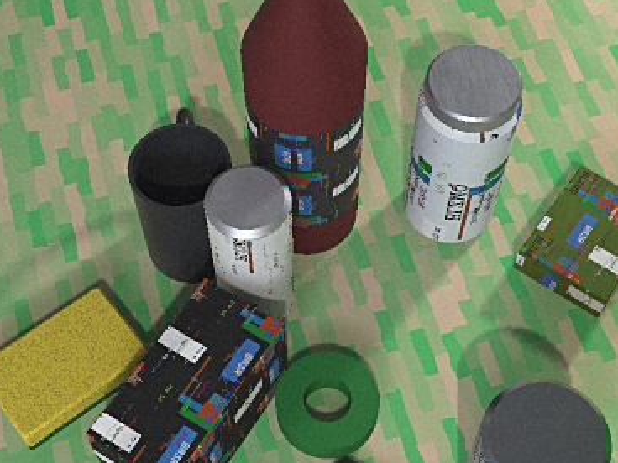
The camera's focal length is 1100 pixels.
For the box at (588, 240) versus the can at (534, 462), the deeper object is the box.
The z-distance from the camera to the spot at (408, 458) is 28 inches.
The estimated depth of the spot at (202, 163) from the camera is 30 inches.
